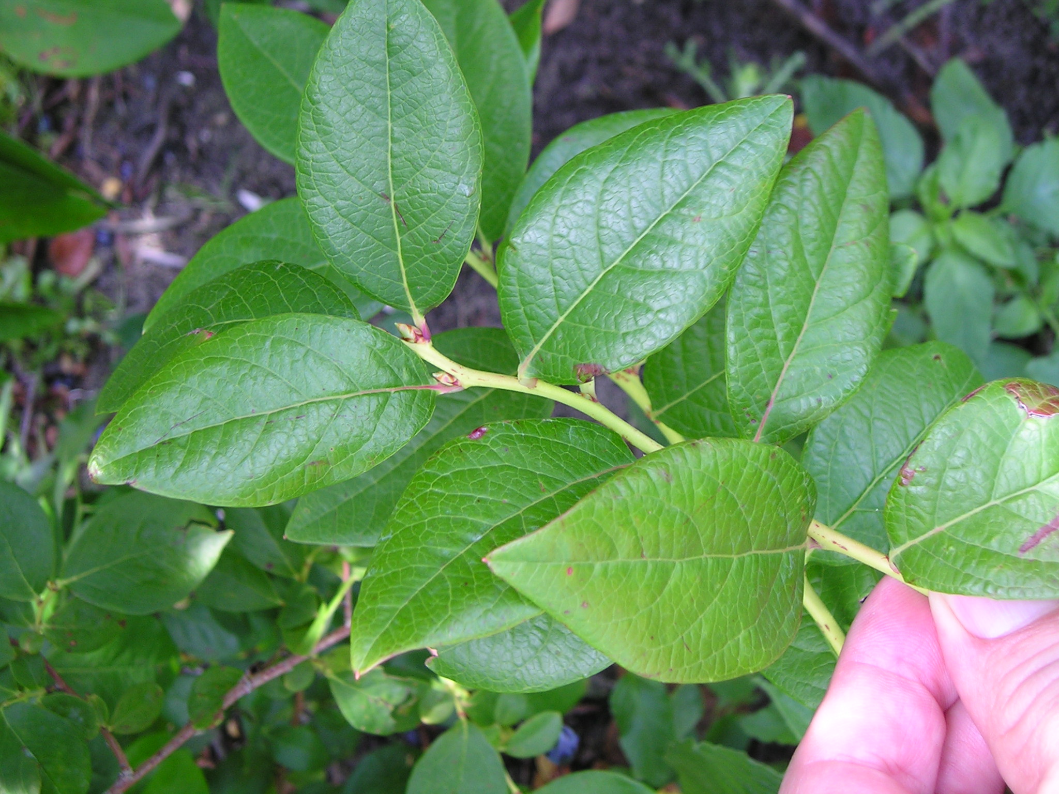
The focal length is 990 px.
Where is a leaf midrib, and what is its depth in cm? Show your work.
Pixel: (811, 301)
Edge pixels: (757, 440), (862, 123)
Size in pixels = √((862 − 757)² + (440 − 123)²) = 334 px
Physical size ≈ 5.6 cm
Distance from the camera = focal length × physical size ÷ size in pixels = 990 × 5.6 ÷ 334 = 16.6 cm
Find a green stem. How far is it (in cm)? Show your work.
Pixel: (532, 387)
Edge pixels: (405, 343), (661, 445)
Size in pixels = √((661 − 405)² + (445 − 343)²) = 276 px
Physical size ≈ 4.6 cm
Distance from the camera = focal length × physical size ÷ size in pixels = 990 × 4.6 ÷ 276 = 16.5 cm
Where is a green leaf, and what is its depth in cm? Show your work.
Pixel: (267, 413)
Edge pixels: (89, 460), (426, 375)
Size in pixels = √((426 − 89)² + (460 − 375)²) = 348 px
Physical size ≈ 5.1 cm
Distance from the camera = focal length × physical size ÷ size in pixels = 990 × 5.1 ÷ 348 = 14.5 cm
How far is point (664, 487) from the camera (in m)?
0.13
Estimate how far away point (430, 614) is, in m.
0.14
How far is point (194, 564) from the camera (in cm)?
21.7
